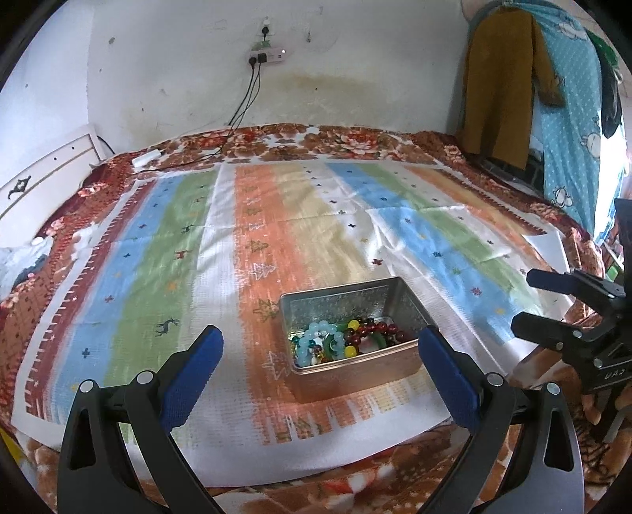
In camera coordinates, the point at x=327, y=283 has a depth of 35.6 centimetres.
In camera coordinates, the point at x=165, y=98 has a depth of 78.6 centimetres.
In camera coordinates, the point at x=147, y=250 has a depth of 38.4 centimetres.
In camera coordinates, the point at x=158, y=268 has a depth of 34.7 centimetres.
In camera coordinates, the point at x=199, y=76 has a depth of 77.7 centimetres.
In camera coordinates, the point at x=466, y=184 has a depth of 87.3 centimetres.
